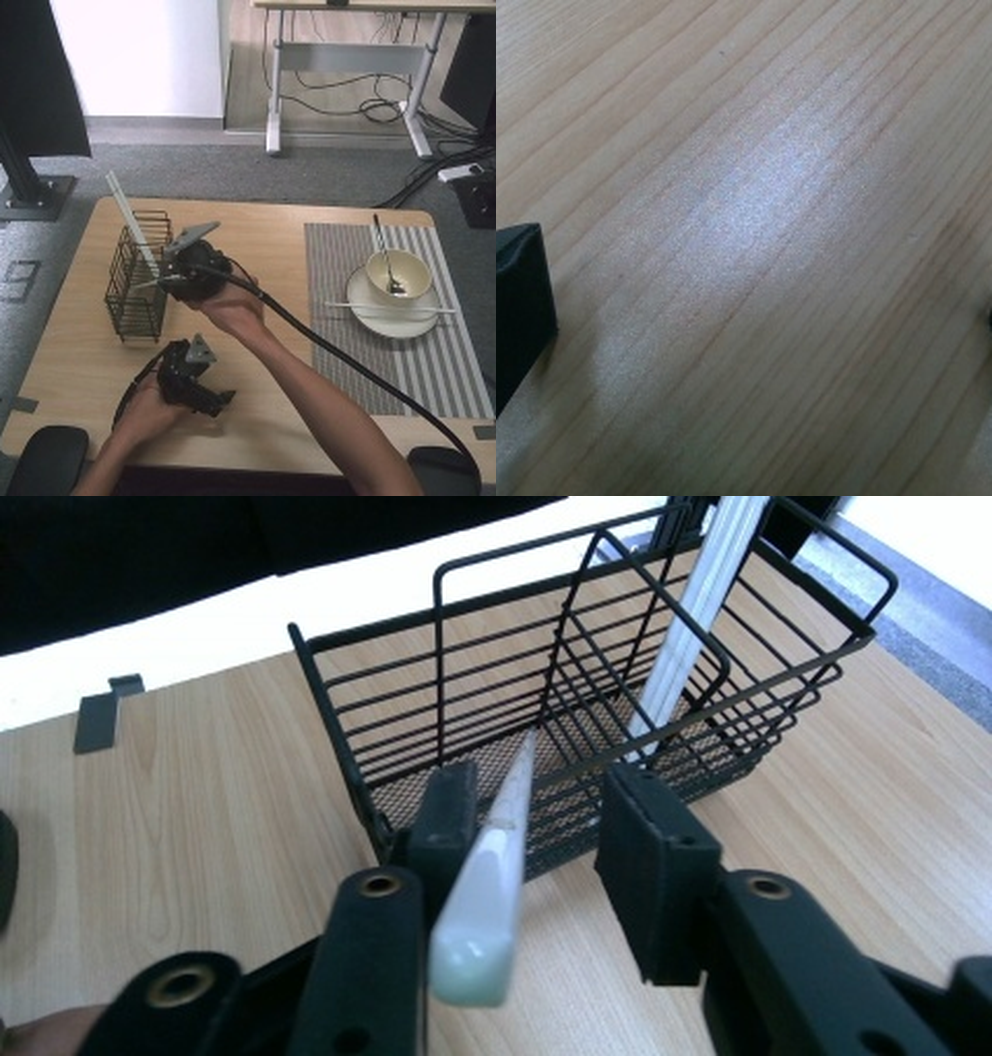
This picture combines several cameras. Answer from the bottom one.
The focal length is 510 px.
Input: The white chopstick at (703, 602) to the surface at (355, 924), how far?
Output: The real-world distance between the white chopstick at (703, 602) and the surface at (355, 924) is approximately 215 mm.
Input: From this vantage point, how far off is the white chopstick at (703, 602)?
Output: The estimated depth of the white chopstick at (703, 602) from the camera is 223 mm.
Input: Out of the surface at (241, 581) and the surface at (466, 543), which one is the farther away?
Output: Looking at the surface at (241, 581) and the surface at (466, 543), the one further back is the surface at (466, 543).
Input: How much distance separates the camera from the surface at (355, 924)?
Output: The distance from the camera to the surface at (355, 924) is 64 mm.
Input: Say the depth of the surface at (786, 902).
Output: The surface at (786, 902) has a depth from the camera of 67 mm.
